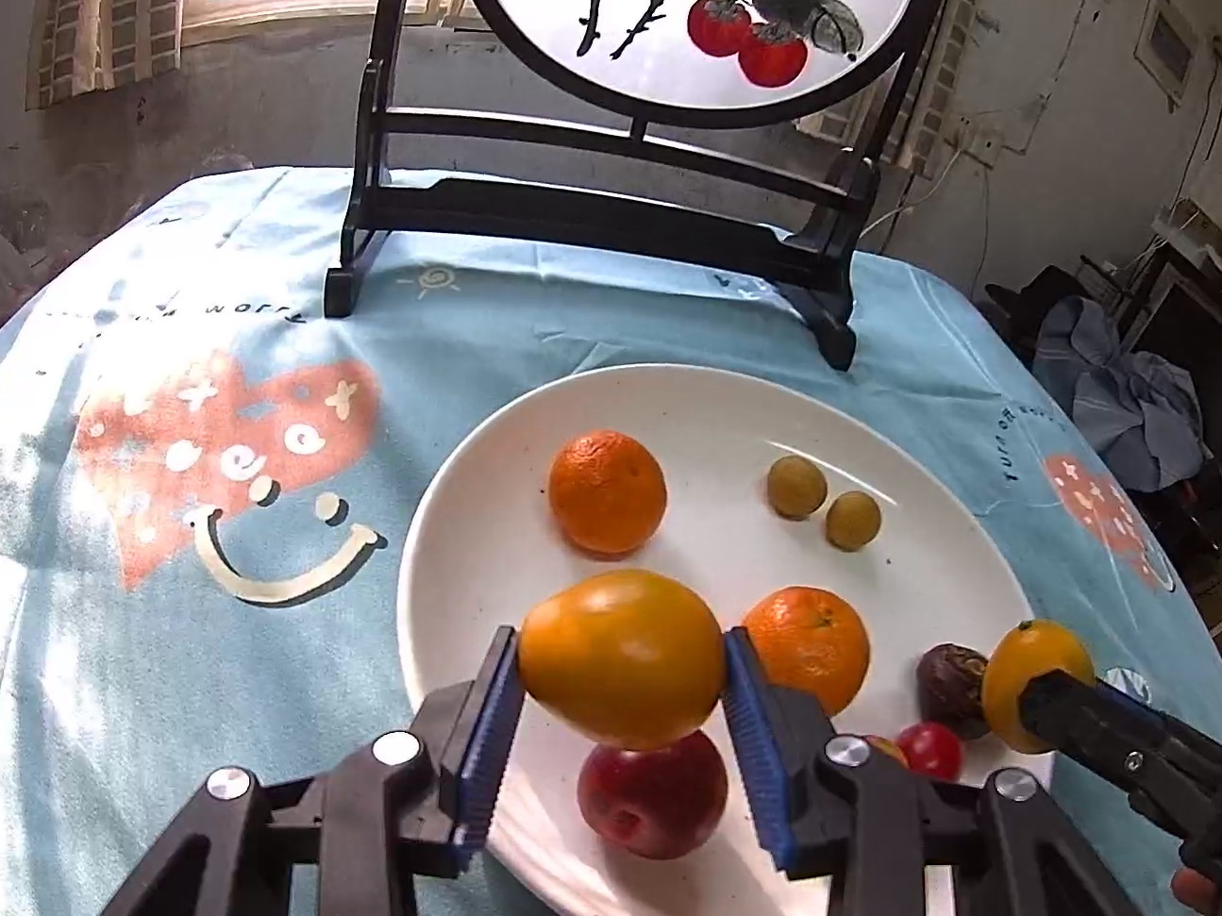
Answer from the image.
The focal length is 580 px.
Quick check: width of the orange tomato seen at [622, 653] in mm?
Answer:
about 38 mm
Estimate the distance from the camera to the dark brown wrinkled fruit seen at [952, 670]. [mm]
Answer:
about 189 mm
please estimate depth for the orange tomato seen at [622, 653]
[mm]
Answer:
about 101 mm
Give me the depth of the large orange seen at [811, 641]. [mm]
Answer:
about 169 mm
